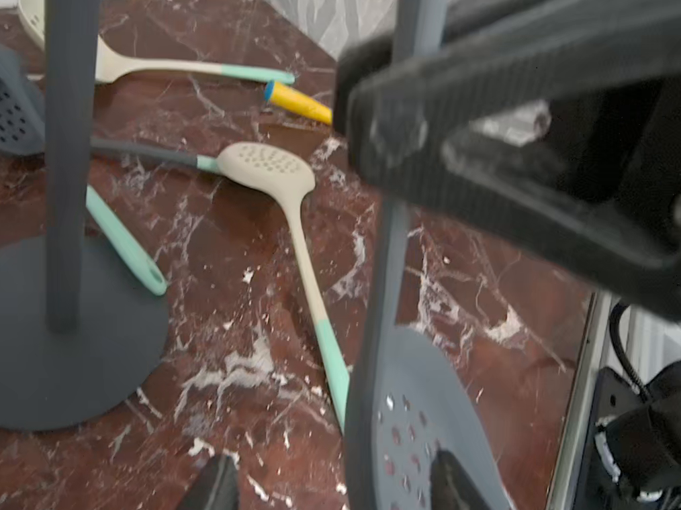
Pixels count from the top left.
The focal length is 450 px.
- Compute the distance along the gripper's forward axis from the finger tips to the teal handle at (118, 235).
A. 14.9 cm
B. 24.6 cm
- B
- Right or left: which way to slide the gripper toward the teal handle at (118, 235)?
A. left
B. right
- A
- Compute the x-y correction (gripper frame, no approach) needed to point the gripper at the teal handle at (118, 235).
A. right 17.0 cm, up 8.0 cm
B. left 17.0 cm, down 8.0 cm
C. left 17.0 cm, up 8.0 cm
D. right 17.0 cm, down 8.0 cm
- B
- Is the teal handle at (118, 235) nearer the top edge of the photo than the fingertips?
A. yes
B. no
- A
